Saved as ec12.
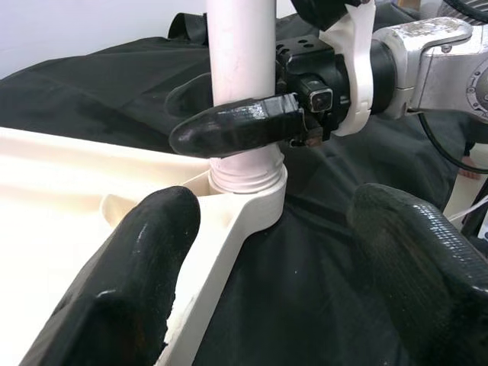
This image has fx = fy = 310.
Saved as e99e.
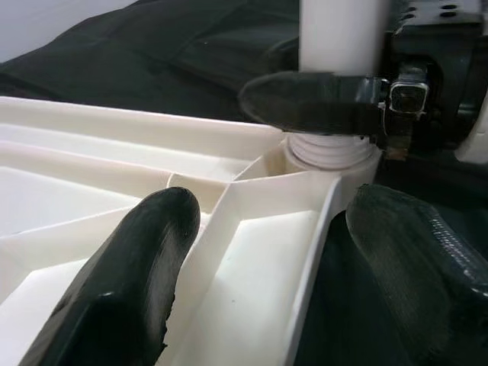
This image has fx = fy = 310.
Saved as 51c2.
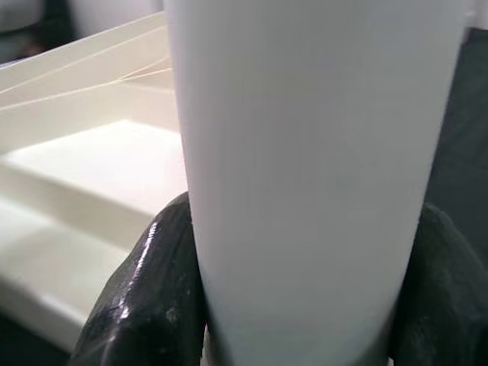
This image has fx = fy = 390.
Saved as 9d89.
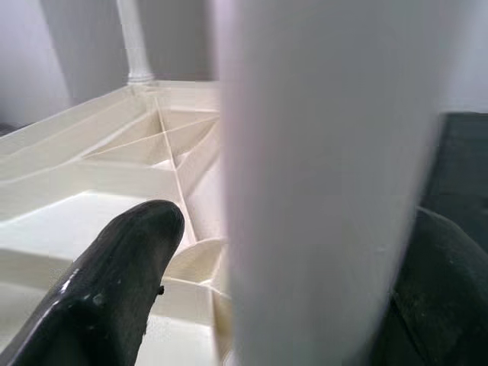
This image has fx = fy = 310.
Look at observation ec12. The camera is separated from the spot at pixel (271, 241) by 0.21 m.
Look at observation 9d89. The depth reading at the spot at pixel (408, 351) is 0.06 m.
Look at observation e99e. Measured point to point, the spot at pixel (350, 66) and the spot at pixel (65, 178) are 0.20 m apart.
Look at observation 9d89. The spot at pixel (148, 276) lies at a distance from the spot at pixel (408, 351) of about 0.06 m.
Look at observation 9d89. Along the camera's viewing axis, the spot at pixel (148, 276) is 0.07 m out.
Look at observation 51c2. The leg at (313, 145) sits 0.05 m from the camera.
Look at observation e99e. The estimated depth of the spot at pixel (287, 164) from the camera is 0.17 m.
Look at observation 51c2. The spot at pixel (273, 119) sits 0.05 m from the camera.
